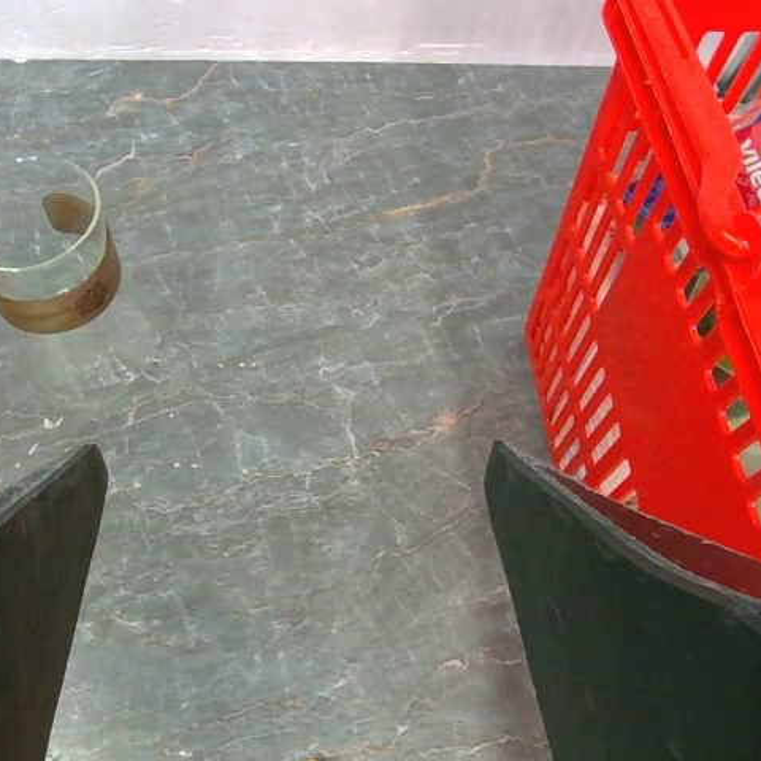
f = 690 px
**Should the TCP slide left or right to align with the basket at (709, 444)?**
Right

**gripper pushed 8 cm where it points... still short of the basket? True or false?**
False

